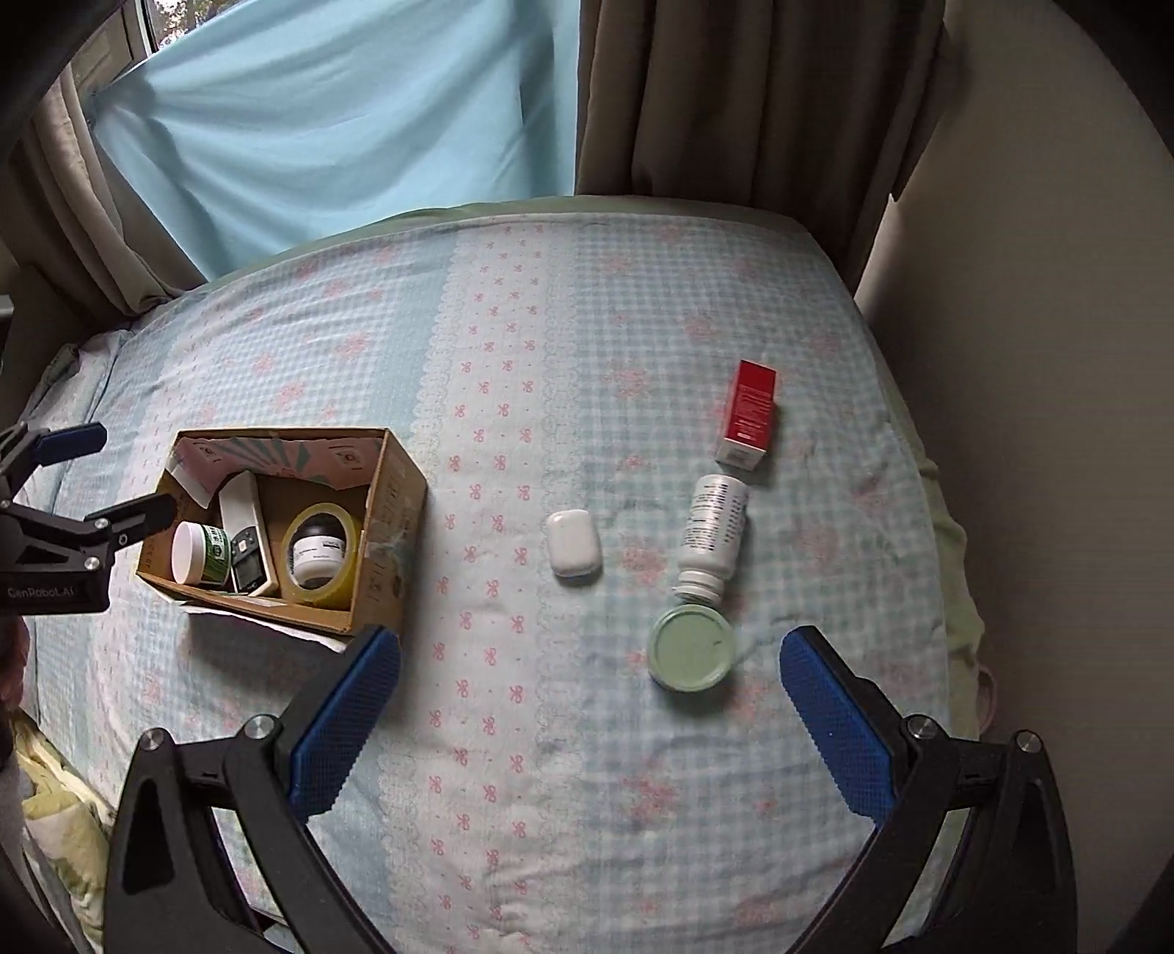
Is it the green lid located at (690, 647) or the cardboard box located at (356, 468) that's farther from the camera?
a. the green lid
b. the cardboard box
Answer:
b
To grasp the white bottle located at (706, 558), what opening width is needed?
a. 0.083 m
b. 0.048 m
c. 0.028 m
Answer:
b
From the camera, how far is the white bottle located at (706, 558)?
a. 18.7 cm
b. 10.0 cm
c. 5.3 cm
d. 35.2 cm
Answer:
d
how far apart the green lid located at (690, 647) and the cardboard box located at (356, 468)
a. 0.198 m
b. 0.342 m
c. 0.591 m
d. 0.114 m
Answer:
b
